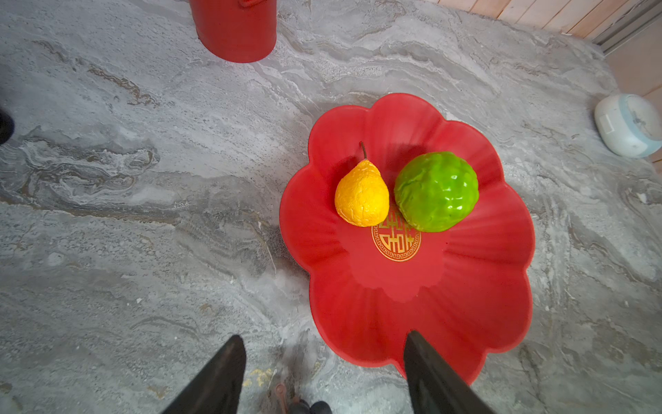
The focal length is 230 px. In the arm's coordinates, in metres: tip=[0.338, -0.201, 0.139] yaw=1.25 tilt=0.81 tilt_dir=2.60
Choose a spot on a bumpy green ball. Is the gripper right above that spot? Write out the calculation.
Bumpy green ball: at (438, 180)
Where the gripper would land: (290, 319)
Gap right in the image ≈ 0.120 m
Gap up in the image ≈ 0.108 m
Image right, in the arm's axes = (cos(yaw), sin(yaw)) = (cos(1.25), sin(1.25)) = (0.315, 0.949)
Image up, in the arm's axes = (-sin(yaw), cos(yaw)) = (-0.949, 0.315)
Move = gap right × image right + gap up × image up = 0.120 × (0.315, 0.949) + 0.108 × (-0.949, 0.315) = (-0.065, 0.148) m
Target = tip + move = (0.338, -0.201) + (-0.065, 0.148) = (0.273, -0.053) m
Length of the move = √((-0.065)² + 0.148²) = 0.162 m
Lined up (within 0.02 m)? 0.162 ≥ 0.02, so no
